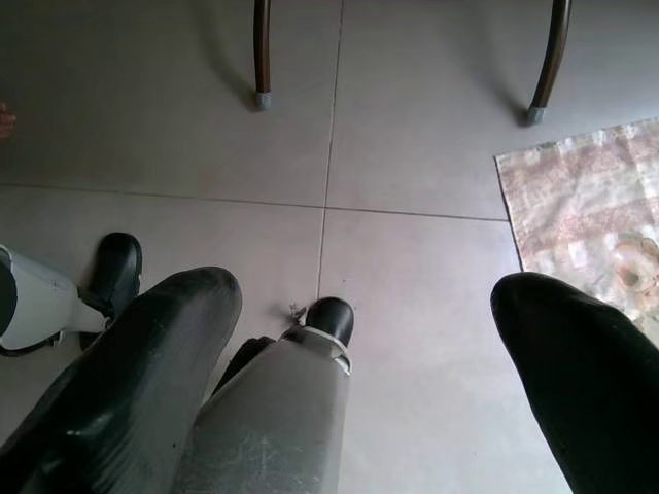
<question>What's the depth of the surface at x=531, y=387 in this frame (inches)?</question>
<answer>about 3.4 in</answer>
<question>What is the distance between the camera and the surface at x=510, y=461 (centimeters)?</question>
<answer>about 60.0 cm</answer>
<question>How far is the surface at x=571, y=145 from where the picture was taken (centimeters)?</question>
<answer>about 64.1 cm</answer>
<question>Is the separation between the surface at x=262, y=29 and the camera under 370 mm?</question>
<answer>nope</answer>
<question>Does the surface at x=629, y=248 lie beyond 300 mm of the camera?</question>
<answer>yep</answer>
